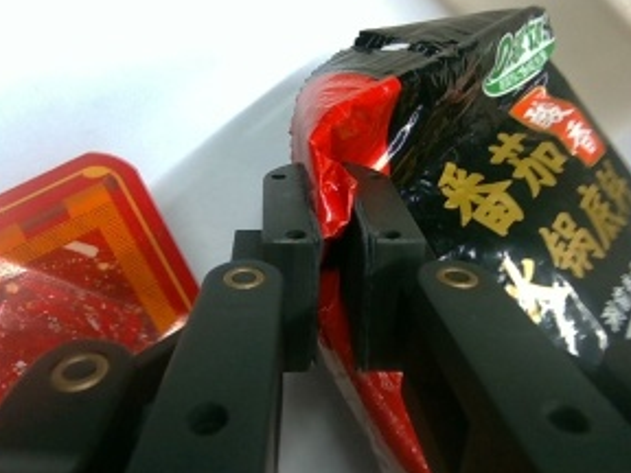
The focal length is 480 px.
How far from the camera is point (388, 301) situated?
8.1cm

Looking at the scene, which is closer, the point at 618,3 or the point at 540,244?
the point at 540,244

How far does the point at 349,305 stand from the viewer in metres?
0.090

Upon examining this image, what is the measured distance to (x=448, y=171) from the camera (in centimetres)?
11.9

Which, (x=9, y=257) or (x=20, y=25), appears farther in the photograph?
(x=20, y=25)

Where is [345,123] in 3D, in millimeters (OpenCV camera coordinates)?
(6, -23, 96)

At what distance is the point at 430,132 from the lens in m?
0.112

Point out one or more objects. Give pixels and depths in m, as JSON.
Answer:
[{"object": "black-and-red foil sauce packet", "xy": [505, 185], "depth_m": 0.121}]

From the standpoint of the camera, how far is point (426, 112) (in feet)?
0.354

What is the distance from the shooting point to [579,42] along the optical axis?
0.569 feet

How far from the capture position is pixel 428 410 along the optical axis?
7.5 cm

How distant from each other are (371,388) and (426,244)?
37 mm

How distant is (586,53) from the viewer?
17.4 cm

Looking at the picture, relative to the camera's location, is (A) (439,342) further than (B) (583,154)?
No

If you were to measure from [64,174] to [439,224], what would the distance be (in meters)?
0.089

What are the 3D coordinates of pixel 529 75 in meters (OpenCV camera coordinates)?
(0.058, -0.044, 0.132)

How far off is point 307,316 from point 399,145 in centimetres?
4.6
